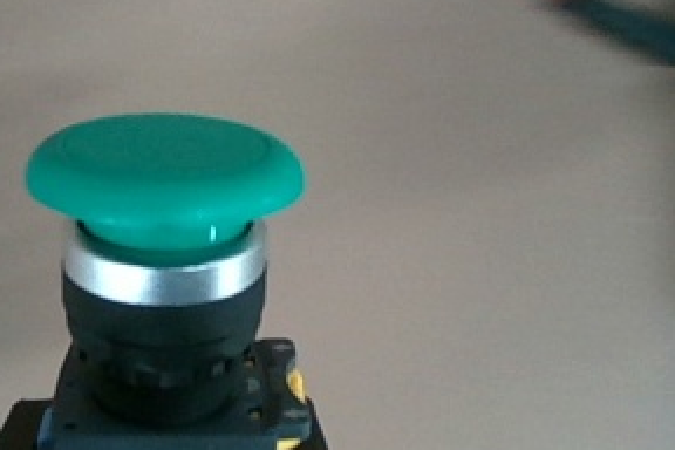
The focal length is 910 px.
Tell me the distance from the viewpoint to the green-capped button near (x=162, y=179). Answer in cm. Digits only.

11.6

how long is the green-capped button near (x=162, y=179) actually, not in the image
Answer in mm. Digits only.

37

